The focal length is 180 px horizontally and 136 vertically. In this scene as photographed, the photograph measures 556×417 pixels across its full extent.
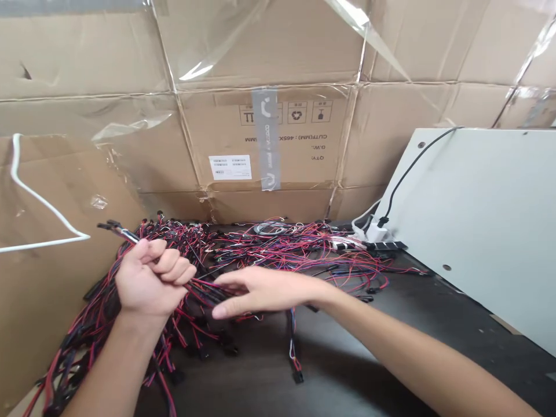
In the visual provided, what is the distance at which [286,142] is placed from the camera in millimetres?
416

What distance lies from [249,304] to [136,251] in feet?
0.50

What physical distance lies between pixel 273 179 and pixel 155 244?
1.096ft

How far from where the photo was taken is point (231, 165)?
1.457 feet

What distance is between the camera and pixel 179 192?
50.3 centimetres

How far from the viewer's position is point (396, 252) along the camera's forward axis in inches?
19.40

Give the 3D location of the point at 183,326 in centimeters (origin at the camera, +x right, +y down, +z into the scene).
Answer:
(-15.9, 26.3, 29.4)

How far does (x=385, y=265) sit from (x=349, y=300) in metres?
0.29

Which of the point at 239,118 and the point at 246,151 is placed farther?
the point at 246,151

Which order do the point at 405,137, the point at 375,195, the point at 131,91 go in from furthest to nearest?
the point at 375,195, the point at 405,137, the point at 131,91

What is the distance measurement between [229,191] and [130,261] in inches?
13.24

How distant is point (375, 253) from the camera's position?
0.48 meters

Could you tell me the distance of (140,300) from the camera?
186mm

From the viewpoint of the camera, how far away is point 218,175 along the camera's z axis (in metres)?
0.46

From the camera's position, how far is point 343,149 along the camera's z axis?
0.44 meters

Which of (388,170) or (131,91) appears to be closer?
(131,91)

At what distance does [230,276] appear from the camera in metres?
0.23

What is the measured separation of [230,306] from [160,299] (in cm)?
8.2

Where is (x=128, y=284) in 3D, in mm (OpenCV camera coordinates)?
(-161, 109, 183)

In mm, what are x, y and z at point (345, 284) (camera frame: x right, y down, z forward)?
(135, 205, 387)

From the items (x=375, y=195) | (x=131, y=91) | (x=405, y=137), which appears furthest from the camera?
(x=375, y=195)

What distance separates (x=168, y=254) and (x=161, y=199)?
1.308 feet

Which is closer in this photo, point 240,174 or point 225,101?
point 225,101
